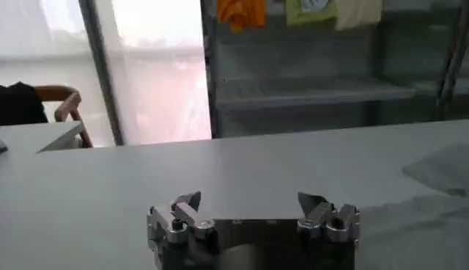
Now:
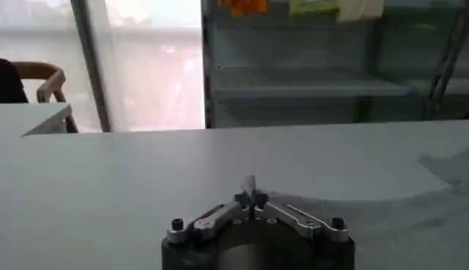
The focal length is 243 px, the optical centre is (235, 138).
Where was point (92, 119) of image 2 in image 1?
[106, 135]
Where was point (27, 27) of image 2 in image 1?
[48, 54]
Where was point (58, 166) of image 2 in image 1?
[65, 178]
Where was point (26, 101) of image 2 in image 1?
[46, 121]
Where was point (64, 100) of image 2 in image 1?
[79, 119]
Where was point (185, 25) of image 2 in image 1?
[190, 42]
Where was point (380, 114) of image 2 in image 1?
[389, 119]
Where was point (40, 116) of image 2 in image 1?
[52, 134]
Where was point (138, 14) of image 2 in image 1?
[147, 35]
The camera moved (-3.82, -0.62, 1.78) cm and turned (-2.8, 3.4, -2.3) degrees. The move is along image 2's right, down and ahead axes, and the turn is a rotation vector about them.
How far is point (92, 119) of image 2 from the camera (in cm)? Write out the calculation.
Same point in image 1: (106, 135)
Lens distortion: small
Corrected for the turn = (106, 135) rotated by (2.8, -3.4, 2.3) degrees = (87, 117)
Disparity in x = 87 − 92 = -5 px, too small to triangulate
Depth ≈ 161.6 cm
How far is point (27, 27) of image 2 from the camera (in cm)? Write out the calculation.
Same point in image 1: (48, 54)
Lens distortion: small
Corrected for the turn = (48, 54) rotated by (2.8, -3.4, 2.3) degrees = (24, 28)
Disparity in x = 24 − 27 = -3 px, too small to triangulate
Depth ≈ 135.4 cm
